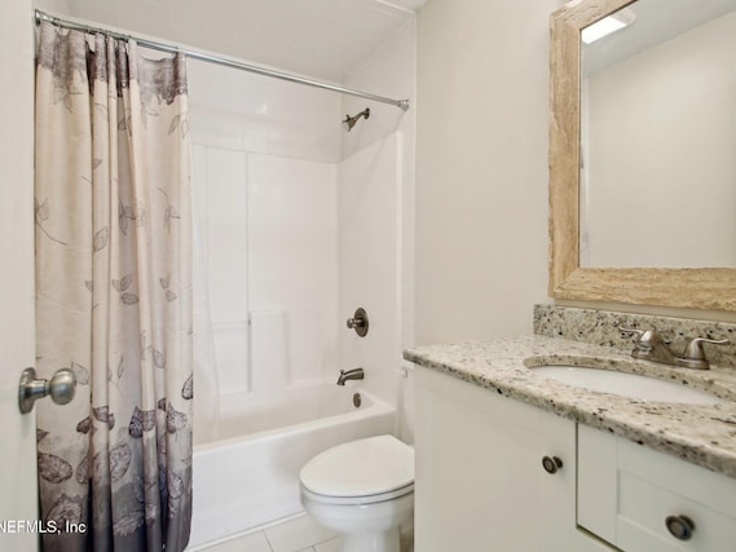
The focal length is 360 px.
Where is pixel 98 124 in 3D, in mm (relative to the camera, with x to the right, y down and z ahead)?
(-891, -500, 1152)

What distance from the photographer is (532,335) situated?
1148 mm

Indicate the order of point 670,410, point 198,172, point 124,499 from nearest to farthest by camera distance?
point 670,410 → point 124,499 → point 198,172

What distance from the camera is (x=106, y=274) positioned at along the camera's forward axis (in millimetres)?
1150

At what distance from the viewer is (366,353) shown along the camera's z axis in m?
2.05

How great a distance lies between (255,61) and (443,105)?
125 centimetres

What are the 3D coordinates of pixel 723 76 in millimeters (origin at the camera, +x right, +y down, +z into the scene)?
(792, -445, 822)

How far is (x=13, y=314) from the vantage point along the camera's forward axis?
57cm

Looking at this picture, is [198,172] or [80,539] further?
[198,172]

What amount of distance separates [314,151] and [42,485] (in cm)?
205

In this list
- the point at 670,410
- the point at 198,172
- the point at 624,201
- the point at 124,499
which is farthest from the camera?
the point at 198,172

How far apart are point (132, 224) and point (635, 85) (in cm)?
158

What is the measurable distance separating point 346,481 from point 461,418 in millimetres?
625

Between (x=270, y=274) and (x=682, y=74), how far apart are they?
1982mm

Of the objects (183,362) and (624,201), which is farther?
(183,362)

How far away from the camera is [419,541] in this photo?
0.93 m

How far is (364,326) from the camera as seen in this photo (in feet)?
6.75

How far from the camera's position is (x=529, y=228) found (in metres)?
1.20

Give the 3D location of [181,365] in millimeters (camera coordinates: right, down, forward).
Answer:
(-671, 321, 1262)

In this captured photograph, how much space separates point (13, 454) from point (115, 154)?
98 cm

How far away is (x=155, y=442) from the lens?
3.99 ft

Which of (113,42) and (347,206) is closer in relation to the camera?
(113,42)

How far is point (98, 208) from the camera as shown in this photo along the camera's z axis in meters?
1.14
